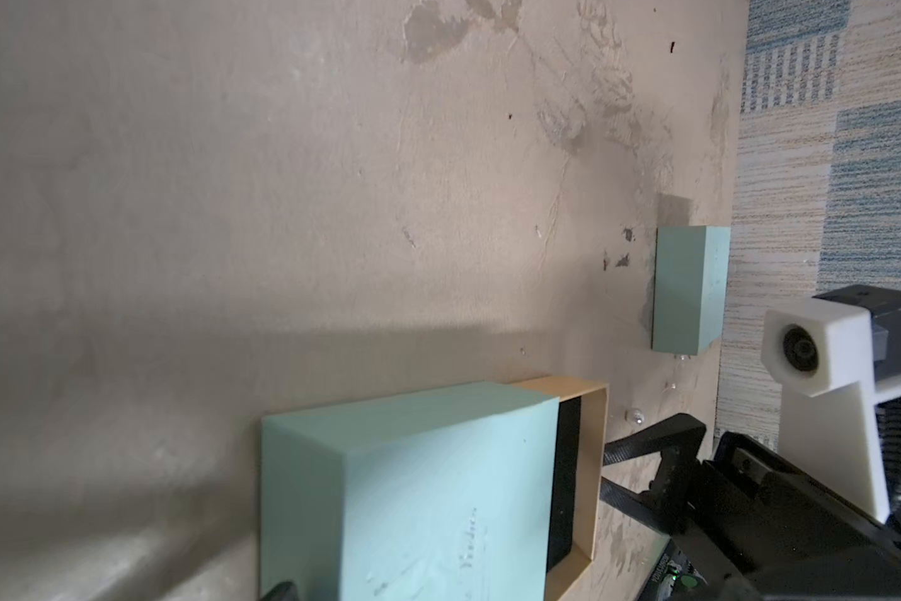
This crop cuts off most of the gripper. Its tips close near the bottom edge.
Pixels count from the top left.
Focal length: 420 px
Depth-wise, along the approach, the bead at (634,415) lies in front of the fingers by 19.8 cm.
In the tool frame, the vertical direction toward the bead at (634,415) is down.
